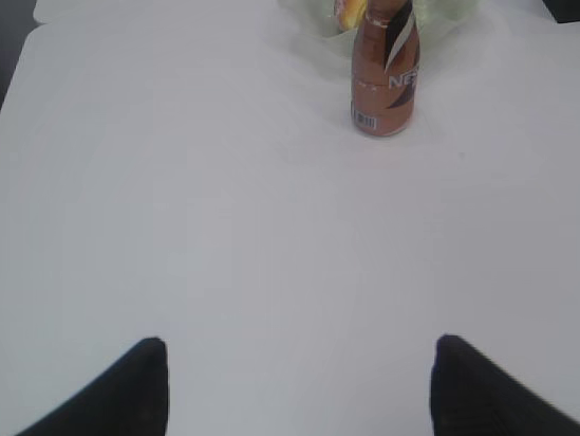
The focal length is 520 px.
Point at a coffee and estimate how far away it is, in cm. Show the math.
Location: (384, 84)
Endpoints: (351, 66), (418, 69)
Span in pixels = √((418 − 351)² + (69 − 66)²) = 67 px
Real span ≈ 5.5 cm
Depth = focal length × real span ÷ span in pixels = 520 × 5.5 ÷ 67 = 42.7 cm
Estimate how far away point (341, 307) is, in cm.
38.0
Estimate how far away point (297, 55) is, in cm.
56.7
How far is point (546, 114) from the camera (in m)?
0.48
